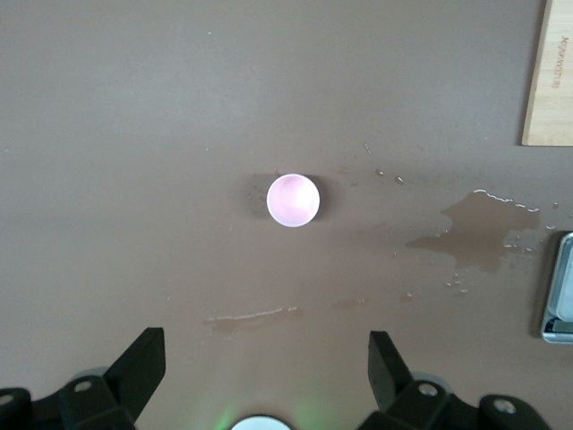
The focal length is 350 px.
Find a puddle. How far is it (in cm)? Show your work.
Location: (484, 217)
Opposite edges: (461, 267), (487, 193)
Apparent size = sqrt((487 - 461)^2 + (267 - 193)^2) = 78 px
Physical size: about 13.4 cm
Depth = focal length * physical size / apparent size = 350 * 13.4 / 78 = 60.1 cm
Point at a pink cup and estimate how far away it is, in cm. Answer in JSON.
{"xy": [293, 197], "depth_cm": 58.2}
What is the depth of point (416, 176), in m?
0.57
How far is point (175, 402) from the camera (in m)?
0.70
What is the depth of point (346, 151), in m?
0.56
